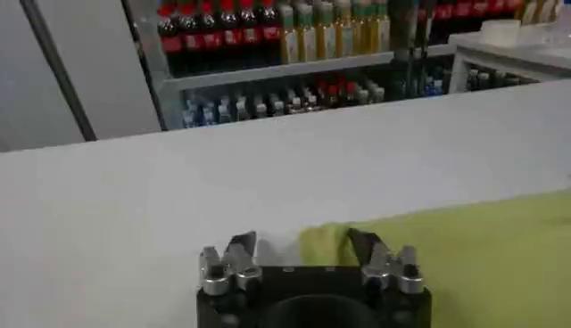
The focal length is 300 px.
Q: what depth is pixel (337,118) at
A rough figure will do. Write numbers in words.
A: forty-five centimetres
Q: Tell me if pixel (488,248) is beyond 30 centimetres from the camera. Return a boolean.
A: false
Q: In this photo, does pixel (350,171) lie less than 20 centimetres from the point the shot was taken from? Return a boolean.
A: false
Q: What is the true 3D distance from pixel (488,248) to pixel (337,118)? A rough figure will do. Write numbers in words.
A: twenty-eight centimetres
